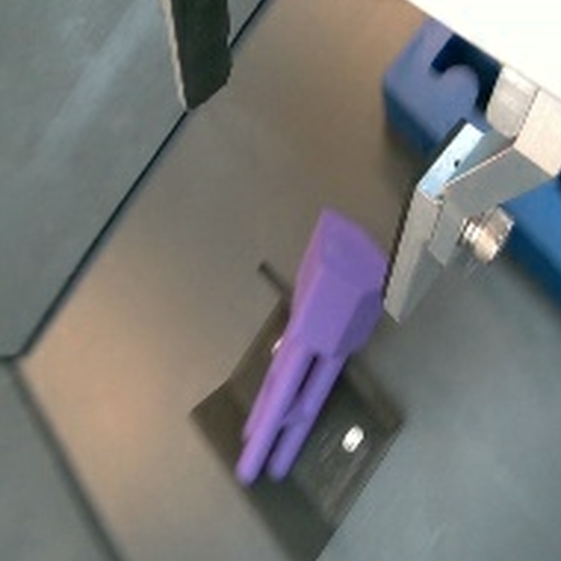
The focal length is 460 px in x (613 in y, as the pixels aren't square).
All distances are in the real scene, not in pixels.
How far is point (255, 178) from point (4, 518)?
297mm

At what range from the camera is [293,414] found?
12.15 inches

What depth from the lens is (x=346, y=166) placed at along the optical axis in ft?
1.272

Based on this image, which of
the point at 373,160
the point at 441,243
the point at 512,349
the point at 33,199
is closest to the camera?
the point at 441,243

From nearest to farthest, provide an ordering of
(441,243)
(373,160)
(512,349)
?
(441,243)
(512,349)
(373,160)

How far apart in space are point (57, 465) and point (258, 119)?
0.294 metres

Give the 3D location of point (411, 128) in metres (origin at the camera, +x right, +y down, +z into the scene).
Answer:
(0.100, -0.087, 0.348)

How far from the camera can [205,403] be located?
1.180 feet

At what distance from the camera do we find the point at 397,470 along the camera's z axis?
34.1 cm

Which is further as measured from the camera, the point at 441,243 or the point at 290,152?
the point at 290,152

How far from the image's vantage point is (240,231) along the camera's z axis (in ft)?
1.326

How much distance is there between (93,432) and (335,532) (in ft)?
0.730

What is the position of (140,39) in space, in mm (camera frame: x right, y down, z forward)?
(-126, -163, 407)

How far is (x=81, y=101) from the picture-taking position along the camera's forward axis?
405 millimetres

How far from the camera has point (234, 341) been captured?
0.390 m

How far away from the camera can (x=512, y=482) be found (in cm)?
32.0

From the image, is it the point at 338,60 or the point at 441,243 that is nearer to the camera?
the point at 441,243

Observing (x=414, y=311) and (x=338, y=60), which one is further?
(x=338, y=60)

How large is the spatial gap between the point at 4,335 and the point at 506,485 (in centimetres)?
43.9

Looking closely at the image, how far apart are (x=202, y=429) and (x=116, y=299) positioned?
0.142 meters

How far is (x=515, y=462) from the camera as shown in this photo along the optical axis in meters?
0.322

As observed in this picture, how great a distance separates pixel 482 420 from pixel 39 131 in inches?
15.93

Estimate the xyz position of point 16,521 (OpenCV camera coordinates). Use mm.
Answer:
(-216, 148, 373)
